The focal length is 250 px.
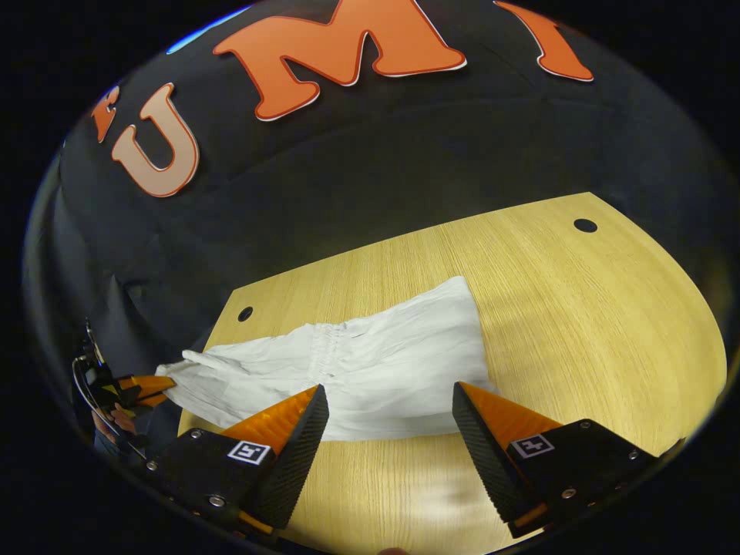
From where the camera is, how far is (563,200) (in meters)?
0.418

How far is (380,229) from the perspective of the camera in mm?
510

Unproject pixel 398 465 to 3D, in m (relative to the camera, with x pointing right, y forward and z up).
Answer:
(0.030, 0.208, -0.249)

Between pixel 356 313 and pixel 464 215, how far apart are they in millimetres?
320

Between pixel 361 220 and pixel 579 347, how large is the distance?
0.458 metres

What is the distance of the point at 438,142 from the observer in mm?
352

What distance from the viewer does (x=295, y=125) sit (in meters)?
0.318

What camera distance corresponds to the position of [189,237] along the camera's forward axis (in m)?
0.484

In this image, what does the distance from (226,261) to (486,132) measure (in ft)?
2.181

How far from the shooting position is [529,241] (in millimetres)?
386

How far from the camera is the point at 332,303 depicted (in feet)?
1.533

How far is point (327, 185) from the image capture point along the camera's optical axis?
419 mm

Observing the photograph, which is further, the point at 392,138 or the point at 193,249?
the point at 193,249

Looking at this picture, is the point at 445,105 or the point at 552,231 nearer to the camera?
the point at 445,105

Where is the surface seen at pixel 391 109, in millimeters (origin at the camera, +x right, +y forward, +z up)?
(30, 305, 303)

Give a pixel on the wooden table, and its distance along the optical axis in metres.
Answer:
(581, 308), 0.257 metres

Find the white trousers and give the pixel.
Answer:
[389, 362]

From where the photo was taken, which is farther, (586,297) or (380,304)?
(380,304)

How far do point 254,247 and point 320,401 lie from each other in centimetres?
49.5
